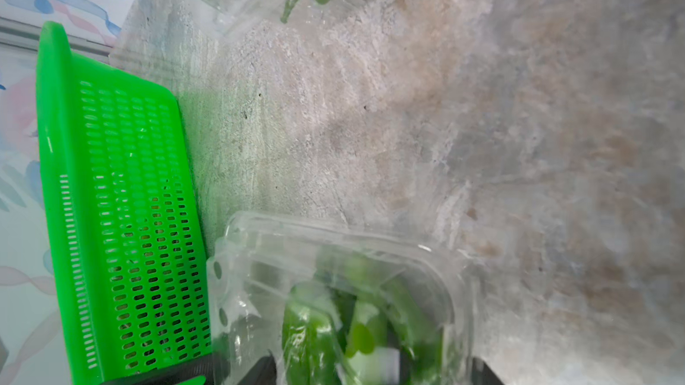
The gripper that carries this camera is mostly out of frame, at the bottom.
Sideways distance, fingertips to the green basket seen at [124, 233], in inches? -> left: 8.6
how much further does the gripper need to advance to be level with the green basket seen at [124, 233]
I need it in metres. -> 0.151
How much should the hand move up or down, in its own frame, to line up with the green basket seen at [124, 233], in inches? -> down: 1.7
